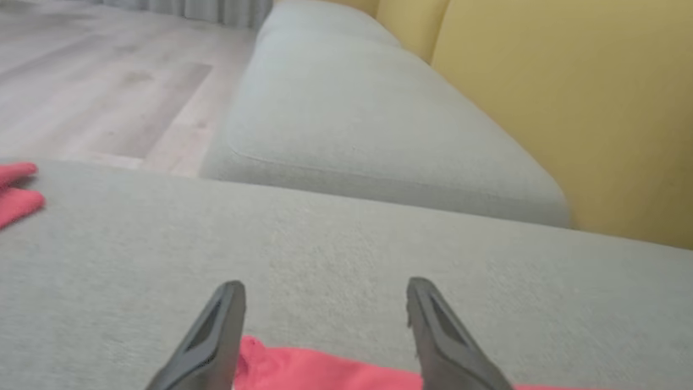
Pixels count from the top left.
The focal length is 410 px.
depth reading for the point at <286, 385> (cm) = 17.2
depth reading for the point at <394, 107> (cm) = 76.0
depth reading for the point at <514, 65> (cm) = 99.3
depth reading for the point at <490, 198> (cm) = 60.7
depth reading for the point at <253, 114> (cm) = 65.3
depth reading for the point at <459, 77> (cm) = 129.0
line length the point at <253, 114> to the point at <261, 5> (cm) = 321.7
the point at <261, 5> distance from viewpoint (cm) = 350.5
